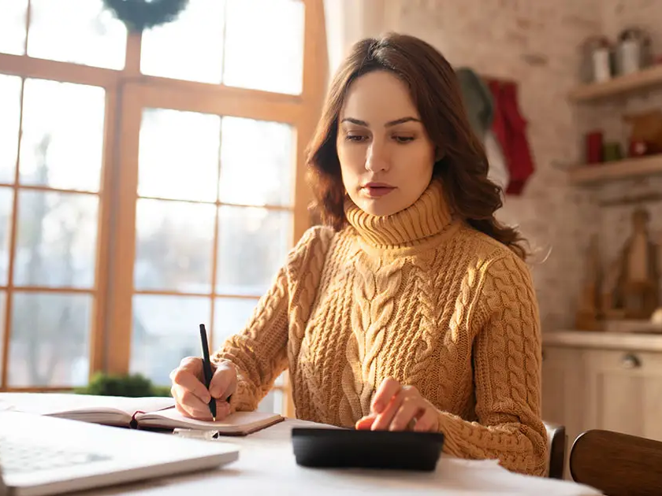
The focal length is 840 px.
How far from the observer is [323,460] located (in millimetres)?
817

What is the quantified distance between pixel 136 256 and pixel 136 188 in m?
0.29

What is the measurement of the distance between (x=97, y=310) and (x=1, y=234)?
0.49 m

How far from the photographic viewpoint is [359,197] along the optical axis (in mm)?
1523

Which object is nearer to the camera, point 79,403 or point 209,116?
point 79,403

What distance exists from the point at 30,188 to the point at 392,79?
2.34m

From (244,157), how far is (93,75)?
0.73 metres

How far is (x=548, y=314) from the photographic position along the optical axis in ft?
13.8

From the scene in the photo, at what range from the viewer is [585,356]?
3570 millimetres

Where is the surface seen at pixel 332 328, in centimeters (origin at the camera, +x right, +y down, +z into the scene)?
(0, 15, 157)

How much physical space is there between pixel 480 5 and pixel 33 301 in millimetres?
2551

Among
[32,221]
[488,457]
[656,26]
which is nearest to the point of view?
[488,457]

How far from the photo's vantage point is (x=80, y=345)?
3515 millimetres

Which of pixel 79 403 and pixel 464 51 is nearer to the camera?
pixel 79 403

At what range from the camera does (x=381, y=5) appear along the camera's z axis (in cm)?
369

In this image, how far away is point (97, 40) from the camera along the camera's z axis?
11.9ft

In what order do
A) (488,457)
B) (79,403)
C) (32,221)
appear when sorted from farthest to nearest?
(32,221), (79,403), (488,457)

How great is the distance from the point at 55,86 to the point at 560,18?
8.48ft

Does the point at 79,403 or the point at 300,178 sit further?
the point at 300,178

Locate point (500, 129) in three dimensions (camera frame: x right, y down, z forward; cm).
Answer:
(81, -57, 398)

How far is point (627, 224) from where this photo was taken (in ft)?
13.9

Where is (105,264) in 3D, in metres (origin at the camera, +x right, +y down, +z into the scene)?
(-0.95, 0.07, 3.57)

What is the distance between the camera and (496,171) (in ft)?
12.7
